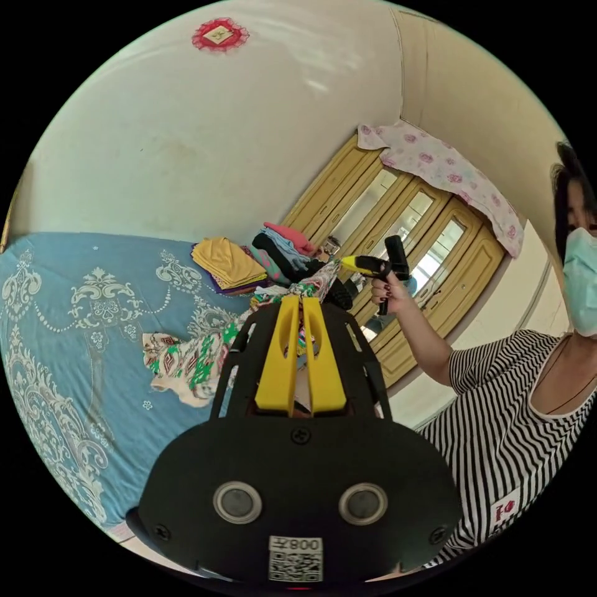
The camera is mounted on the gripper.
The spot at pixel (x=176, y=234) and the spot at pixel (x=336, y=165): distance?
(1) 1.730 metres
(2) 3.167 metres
1
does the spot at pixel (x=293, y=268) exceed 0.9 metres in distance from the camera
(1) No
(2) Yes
2
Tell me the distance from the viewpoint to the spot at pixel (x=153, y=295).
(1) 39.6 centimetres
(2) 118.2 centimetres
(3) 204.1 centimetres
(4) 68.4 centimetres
4
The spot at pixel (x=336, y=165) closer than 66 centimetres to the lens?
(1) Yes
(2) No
2
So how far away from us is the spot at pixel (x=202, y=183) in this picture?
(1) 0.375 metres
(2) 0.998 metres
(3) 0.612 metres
2
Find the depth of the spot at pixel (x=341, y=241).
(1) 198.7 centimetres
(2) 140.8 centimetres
1
